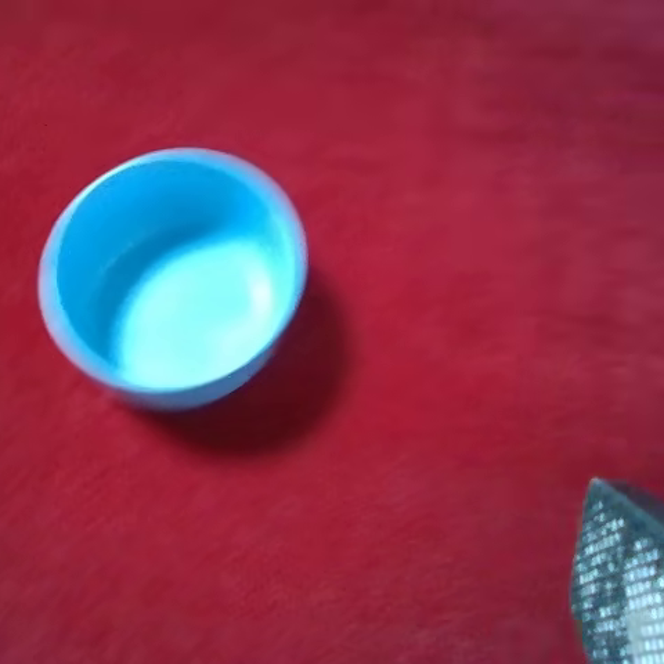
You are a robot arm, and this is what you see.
Q: Tell me the gap between the fingertips and the blue bowl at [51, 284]. [millimeters]
A: 271 mm
